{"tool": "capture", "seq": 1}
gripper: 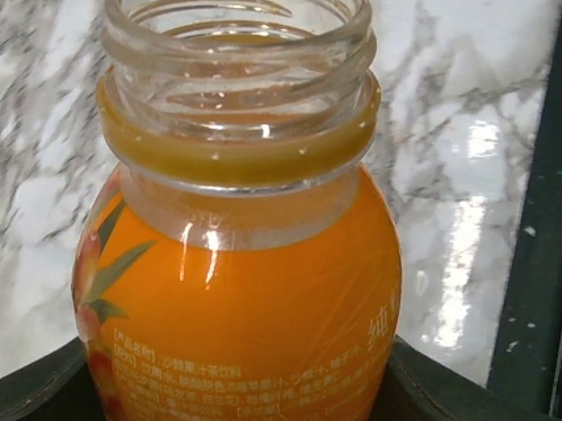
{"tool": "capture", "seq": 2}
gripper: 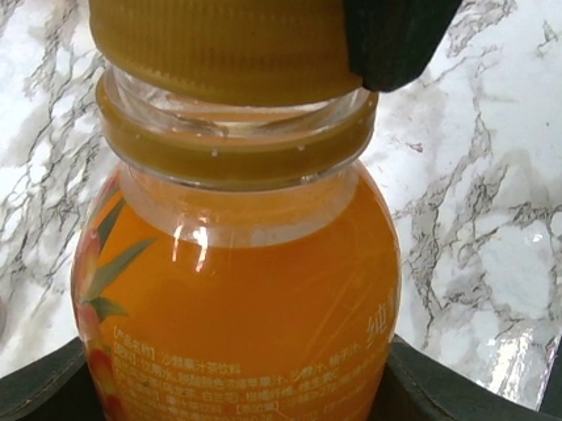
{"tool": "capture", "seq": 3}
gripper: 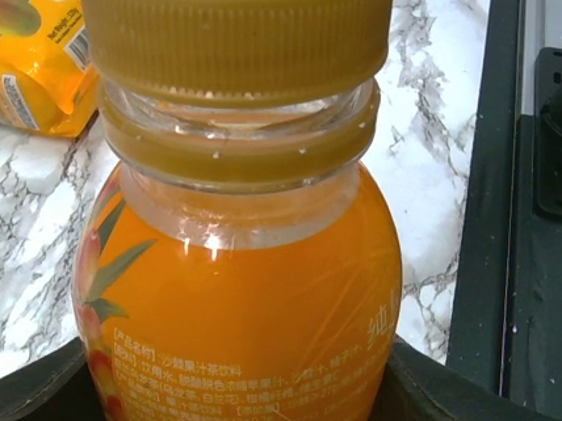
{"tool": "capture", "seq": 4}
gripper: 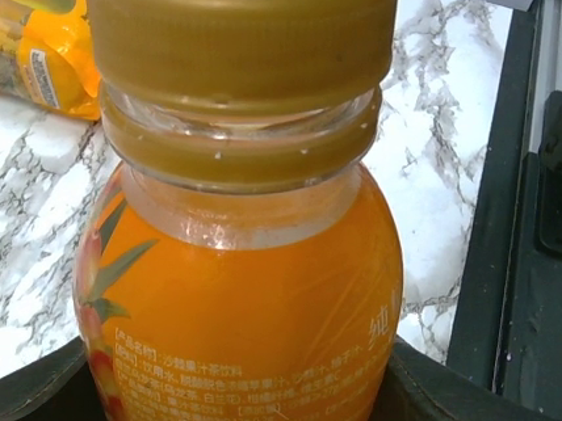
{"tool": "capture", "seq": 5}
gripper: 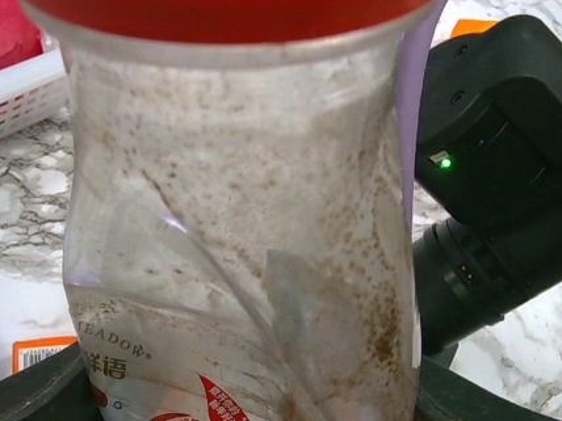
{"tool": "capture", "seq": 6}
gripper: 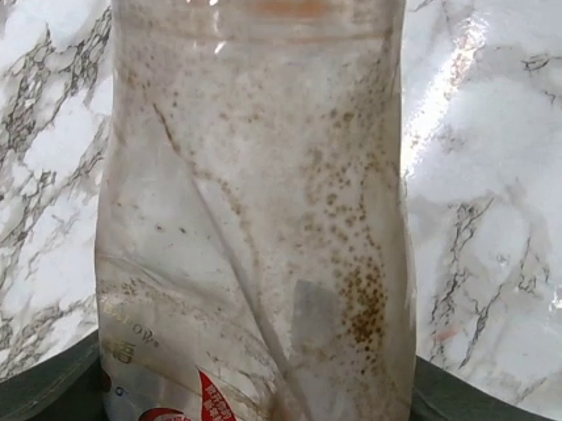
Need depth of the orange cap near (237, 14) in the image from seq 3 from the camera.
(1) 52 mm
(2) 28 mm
(1)
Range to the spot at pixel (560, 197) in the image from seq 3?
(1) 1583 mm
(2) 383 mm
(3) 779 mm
(2)
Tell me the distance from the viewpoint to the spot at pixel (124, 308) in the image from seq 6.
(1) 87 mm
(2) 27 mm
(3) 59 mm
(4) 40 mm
(1)
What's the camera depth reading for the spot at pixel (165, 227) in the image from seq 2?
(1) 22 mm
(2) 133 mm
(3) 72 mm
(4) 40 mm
(3)
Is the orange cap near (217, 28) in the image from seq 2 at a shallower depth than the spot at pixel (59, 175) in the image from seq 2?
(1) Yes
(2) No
(1)
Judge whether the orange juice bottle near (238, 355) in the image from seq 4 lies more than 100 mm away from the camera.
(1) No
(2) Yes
(1)
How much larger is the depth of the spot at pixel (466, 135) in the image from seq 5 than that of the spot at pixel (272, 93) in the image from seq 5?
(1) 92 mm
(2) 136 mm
(2)
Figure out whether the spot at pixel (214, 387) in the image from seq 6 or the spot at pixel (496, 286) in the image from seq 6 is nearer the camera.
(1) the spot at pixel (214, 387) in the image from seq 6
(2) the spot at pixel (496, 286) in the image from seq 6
(1)
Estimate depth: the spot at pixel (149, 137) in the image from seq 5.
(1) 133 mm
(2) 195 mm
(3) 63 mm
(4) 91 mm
(3)
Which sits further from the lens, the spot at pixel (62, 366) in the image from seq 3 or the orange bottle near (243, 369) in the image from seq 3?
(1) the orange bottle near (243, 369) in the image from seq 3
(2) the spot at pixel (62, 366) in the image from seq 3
(2)
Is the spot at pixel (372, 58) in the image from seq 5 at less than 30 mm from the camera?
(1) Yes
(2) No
(2)
